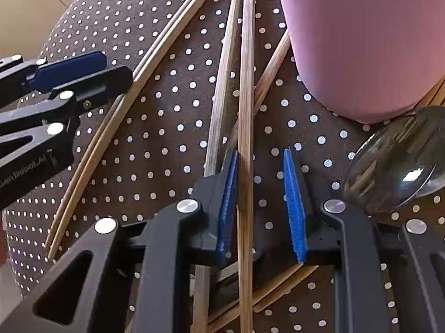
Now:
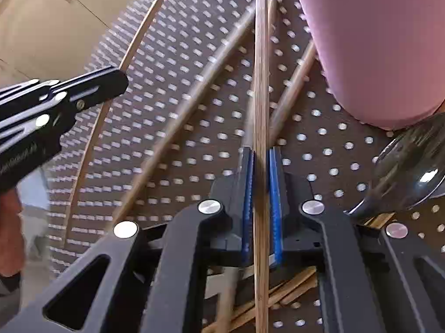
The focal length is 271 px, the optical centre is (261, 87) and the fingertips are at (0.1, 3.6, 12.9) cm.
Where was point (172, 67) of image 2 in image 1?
[127, 50]
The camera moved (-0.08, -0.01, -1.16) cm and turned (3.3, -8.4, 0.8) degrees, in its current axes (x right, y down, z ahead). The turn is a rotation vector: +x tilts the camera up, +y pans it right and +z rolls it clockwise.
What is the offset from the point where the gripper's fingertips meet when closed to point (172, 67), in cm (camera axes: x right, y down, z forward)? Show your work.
Match in image 1: (127, 50)
Lens distortion: too large to triangulate
Estimated depth ≈ 20.4 cm
Right of the camera ≈ -7.0 cm
Down from the camera ≈ -1.6 cm
Offset = (right, down, depth) - fingertips = (-7.0, -1.6, 20.4) - (0.1, 3.6, 12.9) = (-7.1, -5.2, 7.5) cm
Would the fingertips close on that exact spot? no
